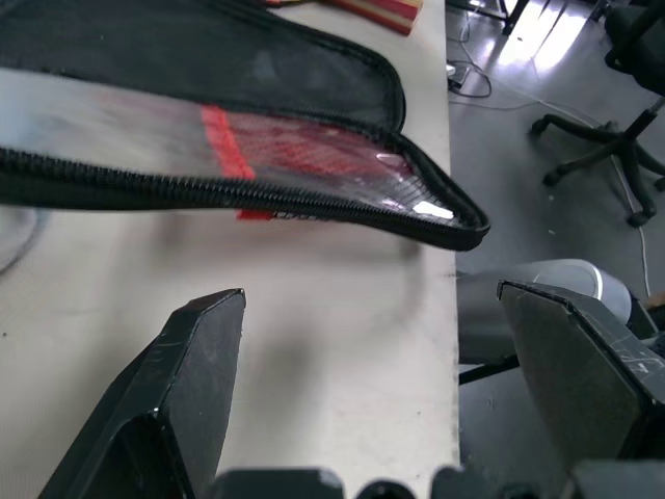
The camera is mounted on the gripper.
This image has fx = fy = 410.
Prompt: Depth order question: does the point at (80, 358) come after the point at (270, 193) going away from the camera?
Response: yes

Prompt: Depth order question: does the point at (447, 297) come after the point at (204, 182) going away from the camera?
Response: yes

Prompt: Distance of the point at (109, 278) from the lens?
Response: 17 cm

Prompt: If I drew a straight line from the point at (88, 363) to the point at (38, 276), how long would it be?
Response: 5 cm

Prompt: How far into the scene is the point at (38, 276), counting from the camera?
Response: 16 cm

